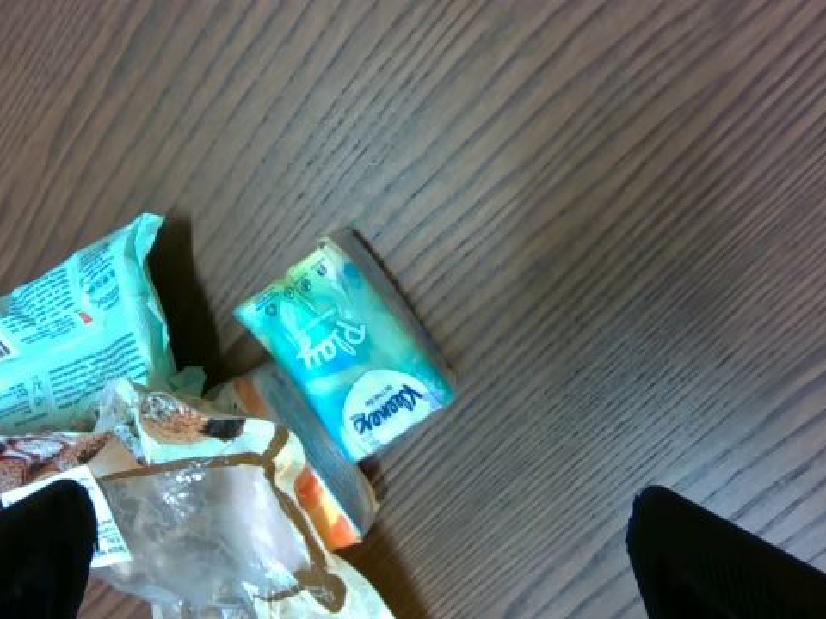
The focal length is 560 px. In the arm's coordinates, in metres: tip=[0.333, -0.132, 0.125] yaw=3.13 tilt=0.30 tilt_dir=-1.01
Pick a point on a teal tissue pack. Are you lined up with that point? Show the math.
Teal tissue pack: at (343, 353)
Spot straight below the gripper: (415, 356)
Gap right in the picture ≈ -0.026 m
Gap up in the picture ≈ 0.000 m
Picture right, in the arm's axes = (cos(yaw), sin(yaw)) = (cos(3.13), sin(3.13)) = (-1.000, 0.012)
Picture up, in the arm's axes = (-sin(yaw), cos(yaw)) = (-0.012, -1.000)
Move = gap right × picture right + gap up × picture up = -0.026 × (-1.000, 0.012) + 0.000 × (-0.012, -1.000) = (0.026, 0.000) m
New position = tip + move = (0.333, -0.132) + (0.026, 0.000) = (0.359, -0.132) m
Length of the move = √(0.026² + 0.000²) = 0.026 m
Lined up (within 0.02 m)? 0.026 ≥ 0.02, so no
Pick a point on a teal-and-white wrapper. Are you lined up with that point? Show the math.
Teal-and-white wrapper: at (69, 327)
Spot straight below the gripper: (415, 356)
Gap right in the picture ≈ -0.141 m
Gap up in the picture ≈ 0.002 m
Picture right, in the arm's axes = (cos(yaw), sin(yaw)) = (cos(3.13), sin(3.13)) = (-1.000, 0.012)
Picture up, in the arm's axes = (-sin(yaw), cos(yaw)) = (-0.012, -1.000)
Move = gap right × picture right + gap up × picture up = -0.141 × (-1.000, 0.012) + 0.002 × (-0.012, -1.000) = (0.141, -0.004) m
New position = tip + move = (0.333, -0.132) + (0.141, -0.004) = (0.474, -0.136) m
Length of the move = √(0.141² + (-0.004)²) = 0.141 m
Lined up (within 0.02 m)? 0.141 ≥ 0.02, so no
